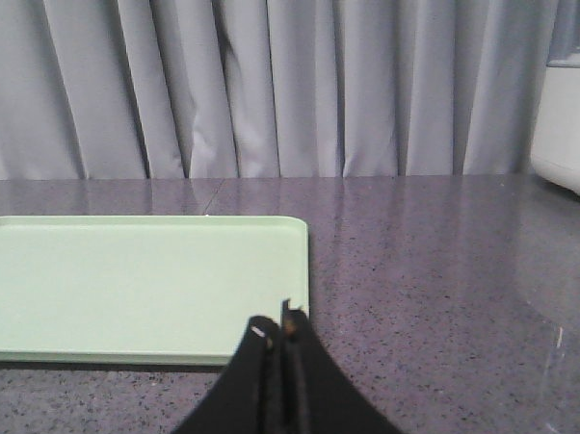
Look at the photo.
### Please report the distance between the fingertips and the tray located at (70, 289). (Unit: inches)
13.0 inches

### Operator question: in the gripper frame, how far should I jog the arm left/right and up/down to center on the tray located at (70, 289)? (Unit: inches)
left: 6.7 inches, then down: 4.8 inches

